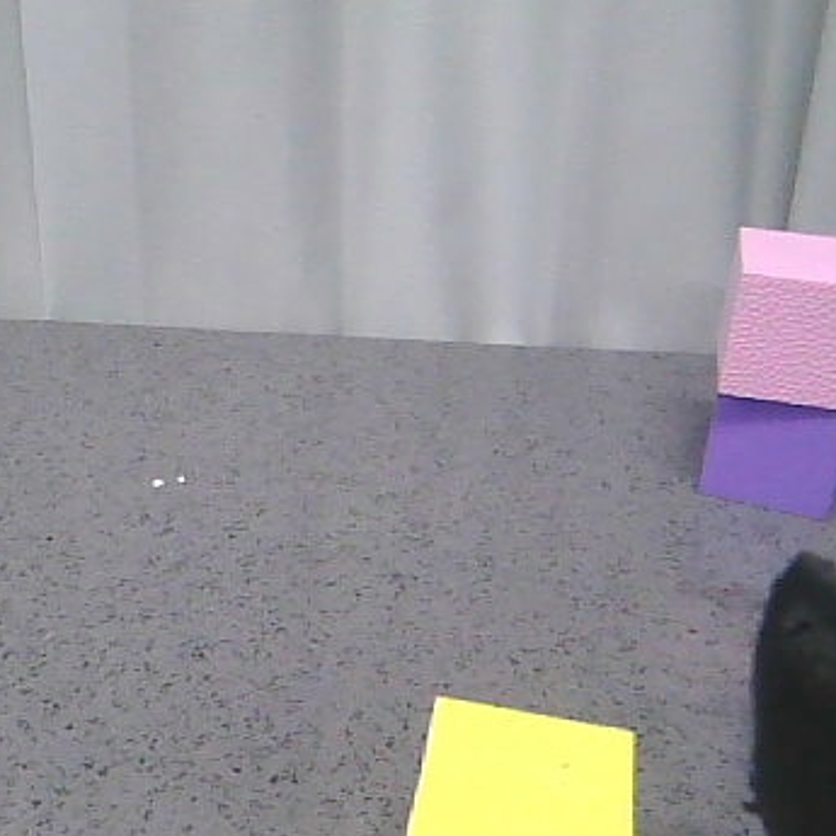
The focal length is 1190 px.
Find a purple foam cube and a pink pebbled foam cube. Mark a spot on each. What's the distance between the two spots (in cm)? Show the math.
Purple foam cube: at (774, 451), depth ≈ 56.2 cm
Pink pebbled foam cube: at (805, 299), depth ≈ 51.9 cm
Offset in the image plane ≈ 6.7 cm
Depth offset = 56.2 − 51.9 = 4.3 cm
Total distance = √(offset in the image plane² + depth offset²) = √(6.7² + 4.3²) = 8.0 cm
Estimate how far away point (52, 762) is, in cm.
41.9
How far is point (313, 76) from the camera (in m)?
0.667
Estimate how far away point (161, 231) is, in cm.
71.3
